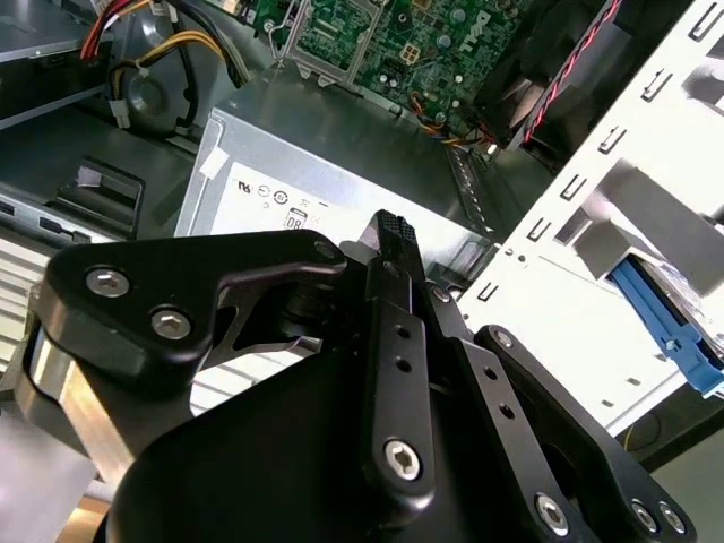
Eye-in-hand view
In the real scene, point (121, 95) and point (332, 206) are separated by 22 cm, point to point.
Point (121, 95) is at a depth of 32 cm.
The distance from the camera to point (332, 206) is 21 cm.
